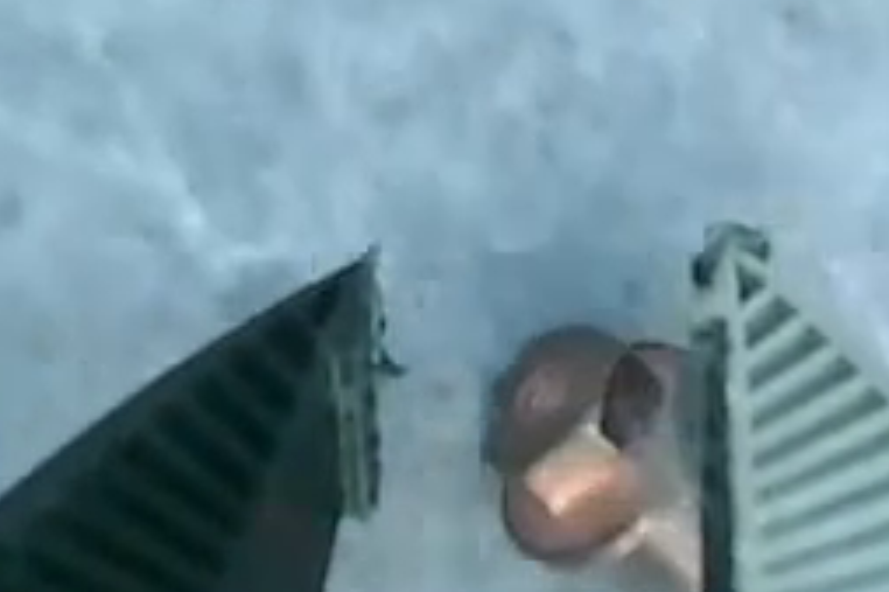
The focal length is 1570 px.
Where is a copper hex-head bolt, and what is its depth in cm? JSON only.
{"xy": [582, 401], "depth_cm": 12.6}
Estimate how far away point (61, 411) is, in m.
0.13
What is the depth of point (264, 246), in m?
0.13
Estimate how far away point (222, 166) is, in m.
0.13
